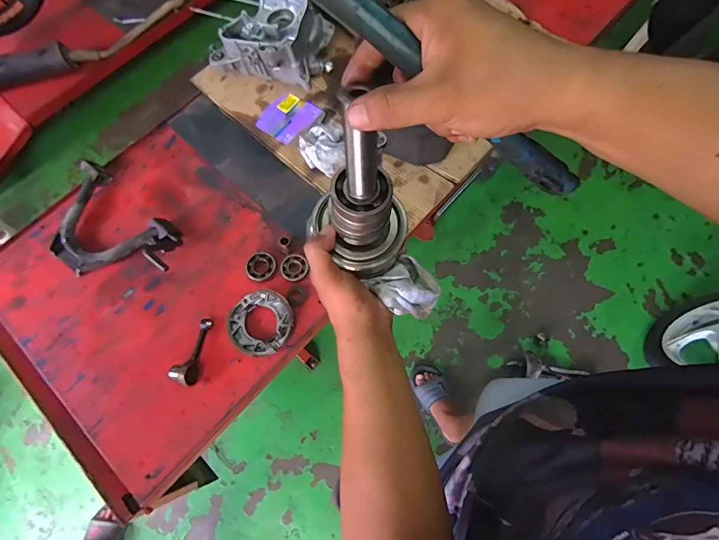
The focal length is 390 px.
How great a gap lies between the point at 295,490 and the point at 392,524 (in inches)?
42.74

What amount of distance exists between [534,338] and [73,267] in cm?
135.4

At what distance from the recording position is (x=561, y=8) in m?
0.954

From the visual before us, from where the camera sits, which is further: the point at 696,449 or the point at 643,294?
the point at 643,294

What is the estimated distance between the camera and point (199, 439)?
2.237 ft

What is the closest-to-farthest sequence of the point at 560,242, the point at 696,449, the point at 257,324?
the point at 696,449 → the point at 257,324 → the point at 560,242

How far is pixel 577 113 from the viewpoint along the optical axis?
0.229 meters

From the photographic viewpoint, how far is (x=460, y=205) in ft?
4.953

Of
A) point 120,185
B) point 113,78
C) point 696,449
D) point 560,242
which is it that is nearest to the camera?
point 696,449

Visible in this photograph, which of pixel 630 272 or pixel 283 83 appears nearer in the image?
pixel 283 83

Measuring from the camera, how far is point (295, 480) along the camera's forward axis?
1254 mm

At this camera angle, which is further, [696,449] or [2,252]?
[2,252]

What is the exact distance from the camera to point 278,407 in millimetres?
1334

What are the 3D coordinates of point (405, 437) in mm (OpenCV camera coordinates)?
(42, 154, 355)

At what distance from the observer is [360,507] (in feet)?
1.085

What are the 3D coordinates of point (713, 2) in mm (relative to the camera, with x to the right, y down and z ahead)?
(1160, -874, 1262)

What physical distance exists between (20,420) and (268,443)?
86.7 cm

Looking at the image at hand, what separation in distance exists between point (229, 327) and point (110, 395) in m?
0.245

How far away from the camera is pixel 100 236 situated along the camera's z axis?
782 mm

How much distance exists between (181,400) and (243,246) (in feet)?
1.018

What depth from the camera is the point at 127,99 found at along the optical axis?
5.441 feet

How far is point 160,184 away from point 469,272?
1.061m

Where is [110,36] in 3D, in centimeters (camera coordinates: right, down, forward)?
(-102.8, -96.0, 158.9)
